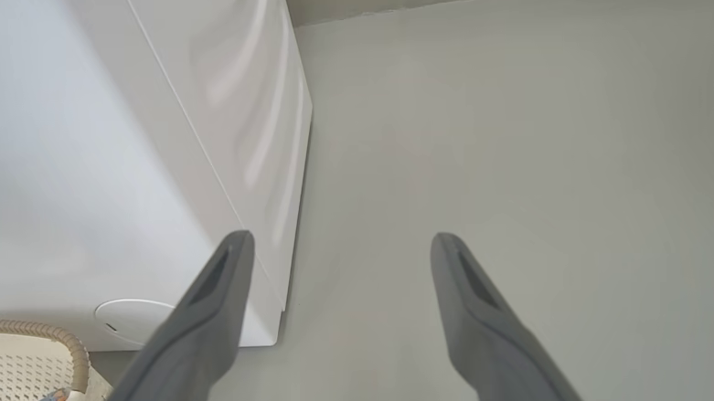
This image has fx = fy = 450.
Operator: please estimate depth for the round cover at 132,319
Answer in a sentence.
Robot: The round cover at 132,319 has a depth from the camera of 16.5 in.
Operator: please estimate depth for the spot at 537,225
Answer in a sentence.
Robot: The spot at 537,225 has a depth from the camera of 21.8 in.
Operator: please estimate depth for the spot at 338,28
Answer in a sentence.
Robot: The spot at 338,28 has a depth from the camera of 38.6 in.
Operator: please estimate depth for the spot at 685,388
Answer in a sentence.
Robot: The spot at 685,388 has a depth from the camera of 16.1 in.
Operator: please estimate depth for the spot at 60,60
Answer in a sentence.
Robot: The spot at 60,60 has a depth from the camera of 8.6 in.
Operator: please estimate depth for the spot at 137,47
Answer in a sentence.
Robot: The spot at 137,47 has a depth from the camera of 10.0 in.
